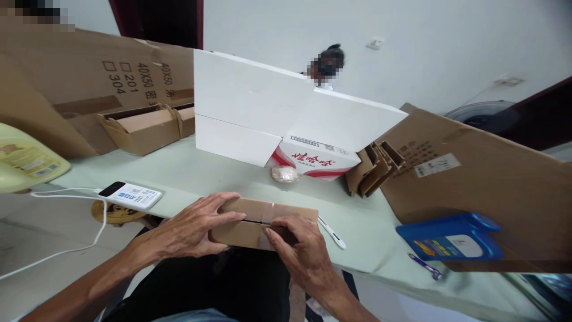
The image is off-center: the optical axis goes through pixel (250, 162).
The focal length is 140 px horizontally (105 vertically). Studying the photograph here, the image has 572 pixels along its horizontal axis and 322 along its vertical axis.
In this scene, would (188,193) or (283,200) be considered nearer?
(188,193)

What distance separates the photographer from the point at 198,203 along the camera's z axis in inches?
10.68

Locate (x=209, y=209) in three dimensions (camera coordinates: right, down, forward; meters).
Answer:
(-0.072, 0.110, 0.246)

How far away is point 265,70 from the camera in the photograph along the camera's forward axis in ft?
1.184

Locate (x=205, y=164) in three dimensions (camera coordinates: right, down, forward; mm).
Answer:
(-191, 16, 596)

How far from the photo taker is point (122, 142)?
51.8 centimetres

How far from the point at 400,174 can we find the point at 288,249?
30.95 inches

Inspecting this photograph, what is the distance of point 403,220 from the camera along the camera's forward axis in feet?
1.898

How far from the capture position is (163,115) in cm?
57.3

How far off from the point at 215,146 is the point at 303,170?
1.410 ft

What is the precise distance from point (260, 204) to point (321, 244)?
13.2 cm

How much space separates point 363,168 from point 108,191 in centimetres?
85.1

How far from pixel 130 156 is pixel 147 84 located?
1.204ft

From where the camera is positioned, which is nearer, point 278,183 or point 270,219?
point 270,219

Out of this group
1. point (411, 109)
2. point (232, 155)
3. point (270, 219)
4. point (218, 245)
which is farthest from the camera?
point (411, 109)

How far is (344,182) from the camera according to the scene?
27.06 inches

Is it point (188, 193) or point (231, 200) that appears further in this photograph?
point (188, 193)

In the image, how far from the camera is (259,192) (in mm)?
564

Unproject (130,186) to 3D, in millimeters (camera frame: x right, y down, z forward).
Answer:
(-370, 102, 434)

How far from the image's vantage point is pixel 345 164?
22.83 inches

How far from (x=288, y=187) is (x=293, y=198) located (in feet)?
0.211

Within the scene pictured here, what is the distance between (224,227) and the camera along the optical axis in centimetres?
25.6

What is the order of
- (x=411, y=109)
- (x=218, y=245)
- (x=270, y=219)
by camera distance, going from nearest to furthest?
(x=218, y=245), (x=270, y=219), (x=411, y=109)
